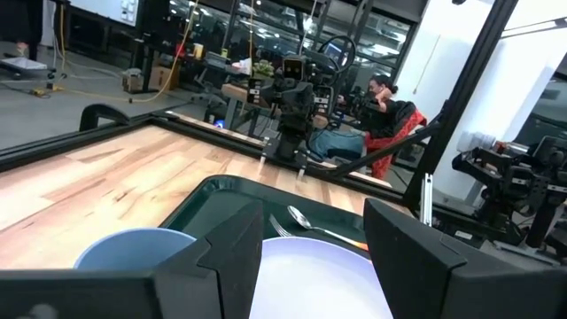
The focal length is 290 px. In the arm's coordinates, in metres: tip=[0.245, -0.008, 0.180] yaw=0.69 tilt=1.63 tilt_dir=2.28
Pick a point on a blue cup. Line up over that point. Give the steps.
Blue cup: at (135, 249)
Going straight down, the gripper lands: below the picture
Error right in the picture ≈ -0.089 m
Error up in the picture ≈ 0.073 m
Picture right, in the arm's axes = (cos(yaw), sin(yaw)) = (cos(0.69), sin(0.69)) = (0.771, 0.637)
Picture up, in the arm's axes = (-sin(yaw), cos(yaw)) = (-0.637, 0.771)
Move = error right · picture right + error up · picture up = -0.089 · (0.771, 0.637) + 0.073 · (-0.637, 0.771) = (-0.115, 0.000) m
Target = tip + move = (0.245, -0.008) + (-0.115, 0.000) = (0.130, -0.008) m
Distance to move = √((-0.115)² + 0.000²) = 0.115 m
Lined up before the move (within 0.02 m)? 0.115 ≥ 0.02, so no
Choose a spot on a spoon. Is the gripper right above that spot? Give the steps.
Spoon: at (296, 213)
Going straight down, the gripper lands: below the picture
Error right in the picture ≈ 0.065 m
Error up in the picture ≈ 0.364 m
Picture right, in the arm's axes = (cos(yaw), sin(yaw)) = (cos(0.69), sin(0.69)) = (0.771, 0.637)
Picture up, in the arm's axes = (-sin(yaw), cos(yaw)) = (-0.637, 0.771)
Move = error right · picture right + error up · picture up = 0.065 · (0.771, 0.637) + 0.364 · (-0.637, 0.771) = (-0.182, 0.322) m
Target = tip + move = (0.245, -0.008) + (-0.182, 0.322) = (0.063, 0.314) m
Distance to move = √((-0.182)² + 0.322²) = 0.370 m
Lined up (within 0.02 m)? 0.370 ≥ 0.02, so no
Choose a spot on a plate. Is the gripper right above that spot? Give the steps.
Plate: at (317, 283)
Going straight down, the gripper lands: below the picture
Error right in the picture ≈ 0.092 m
Error up in the picture ≈ 0.208 m
Picture right, in the arm's axes = (cos(yaw), sin(yaw)) = (cos(0.69), sin(0.69)) = (0.771, 0.637)
Picture up, in the arm's axes = (-sin(yaw), cos(yaw)) = (-0.637, 0.771)
Move = error right · picture right + error up · picture up = 0.092 · (0.771, 0.637) + 0.208 · (-0.637, 0.771) = (-0.062, 0.219) m
Target = tip + move = (0.245, -0.008) + (-0.062, 0.219) = (0.183, 0.211) m
Distance to move = √((-0.062)² + 0.219²) = 0.228 m
Lined up (within 0.02 m)? 0.228 ≥ 0.02, so no
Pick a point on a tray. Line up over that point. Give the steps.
Tray: at (225, 191)
Going straight down, the gripper lands: below the picture
Error right in the picture ≈ -0.069 m
Error up in the picture ≈ 0.393 m
Picture right, in the arm's axes = (cos(yaw), sin(yaw)) = (cos(0.69), sin(0.69)) = (0.771, 0.637)
Picture up, in the arm's axes = (-sin(yaw), cos(yaw)) = (-0.637, 0.771)
Move = error right · picture right + error up · picture up = -0.069 · (0.771, 0.637) + 0.393 · (-0.637, 0.771) = (-0.304, 0.259) m
Target = tip + move = (0.245, -0.008) + (-0.304, 0.259) = (-0.059, 0.251) m
Distance to move = √((-0.304)² + 0.259²) = 0.399 m
Lined up before the move (within 0.02 m)? 0.399 ≥ 0.02, so no
